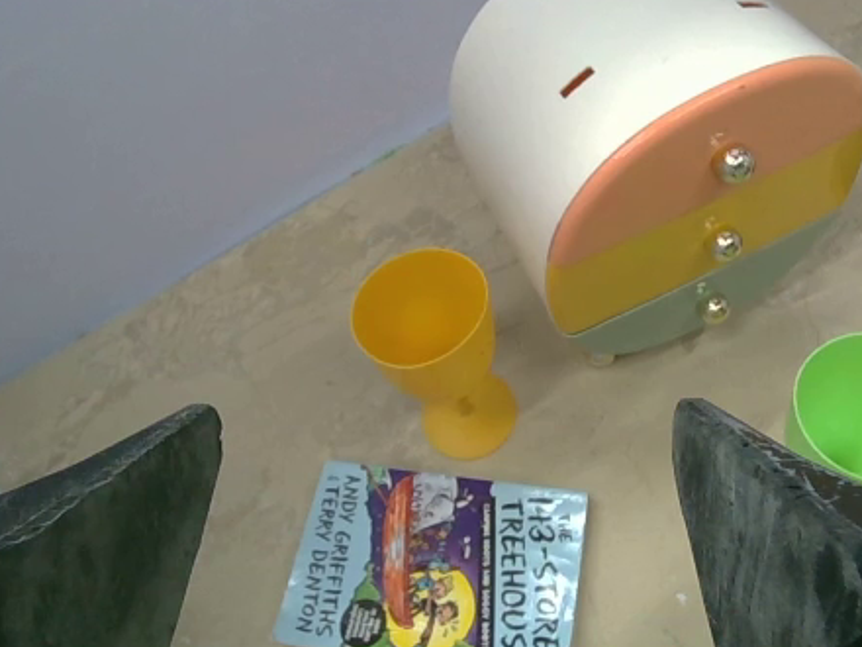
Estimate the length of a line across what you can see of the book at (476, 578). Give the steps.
True size: about 19.7 cm
Edge pixels: (298, 551), (577, 594)
Size in the image = sqrt((577 - 298)^2 + (594 - 551)^2) = 282 px
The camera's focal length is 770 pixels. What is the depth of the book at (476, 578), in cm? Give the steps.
Depth = focal length * true size / size in the image = 770 * 19.7 / 282 = 53.8 cm
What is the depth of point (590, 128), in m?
0.41
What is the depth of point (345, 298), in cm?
67.4
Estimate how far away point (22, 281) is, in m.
0.65
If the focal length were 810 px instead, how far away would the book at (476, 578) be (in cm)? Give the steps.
Depth = focal length * true size / size in the image = 810 * 19.7 / 282 = 56.6 cm
